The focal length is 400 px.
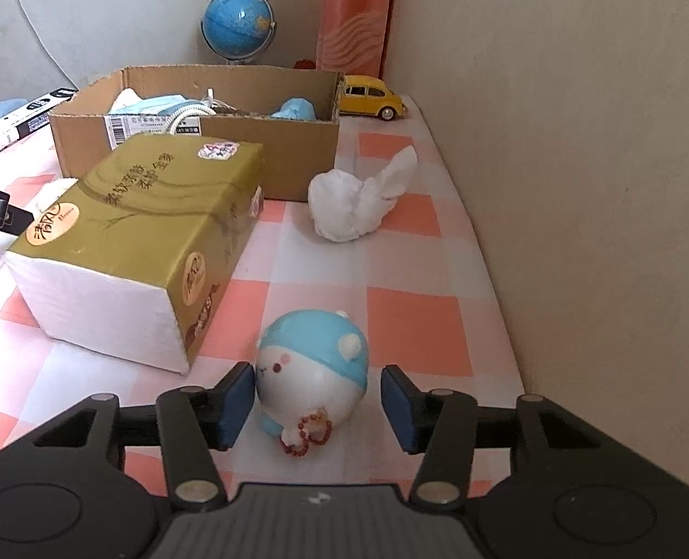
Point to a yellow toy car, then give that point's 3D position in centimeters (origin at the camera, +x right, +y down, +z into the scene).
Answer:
(372, 95), at (3.3, -20.8, 43.1)

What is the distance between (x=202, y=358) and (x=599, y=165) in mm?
210

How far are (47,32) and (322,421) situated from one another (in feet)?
5.415

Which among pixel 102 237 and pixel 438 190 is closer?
pixel 102 237

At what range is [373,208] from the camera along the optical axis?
0.845 ft

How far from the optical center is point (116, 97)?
331 mm

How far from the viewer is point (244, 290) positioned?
226 millimetres

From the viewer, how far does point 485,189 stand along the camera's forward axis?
28.9cm

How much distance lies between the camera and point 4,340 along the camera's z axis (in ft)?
0.564

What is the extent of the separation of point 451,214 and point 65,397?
28.6cm

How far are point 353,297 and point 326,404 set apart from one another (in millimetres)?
114

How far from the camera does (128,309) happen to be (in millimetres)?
151

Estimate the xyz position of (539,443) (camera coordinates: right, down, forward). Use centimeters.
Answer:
(3.9, 3.2, 6.9)

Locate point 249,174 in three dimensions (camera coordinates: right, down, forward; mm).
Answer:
(-53, -60, 223)

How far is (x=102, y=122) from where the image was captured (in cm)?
24.3

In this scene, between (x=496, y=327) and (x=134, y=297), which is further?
(x=496, y=327)

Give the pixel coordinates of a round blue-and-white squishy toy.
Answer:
[314,369]

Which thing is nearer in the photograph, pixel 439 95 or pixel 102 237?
pixel 102 237

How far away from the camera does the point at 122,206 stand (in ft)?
0.562
